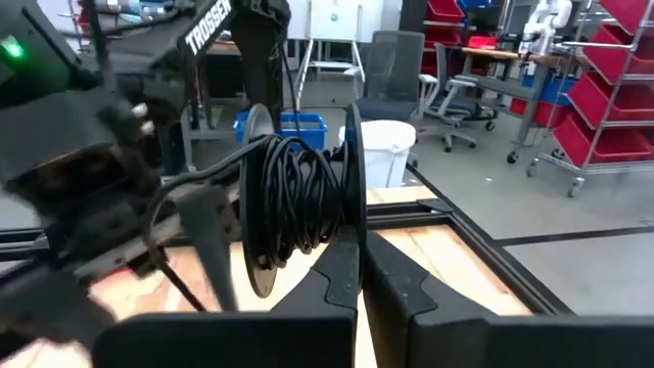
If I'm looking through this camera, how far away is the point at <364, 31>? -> 450.7 centimetres
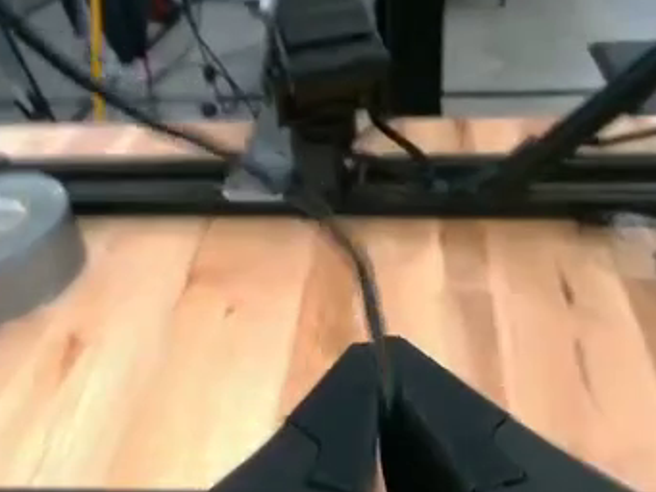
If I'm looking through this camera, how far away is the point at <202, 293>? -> 45.2 centimetres
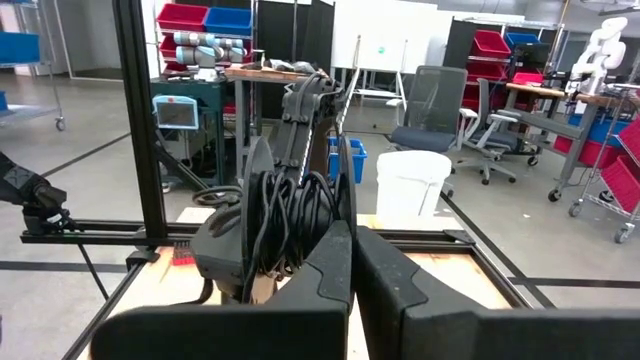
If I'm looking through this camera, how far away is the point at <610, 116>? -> 264.2 centimetres
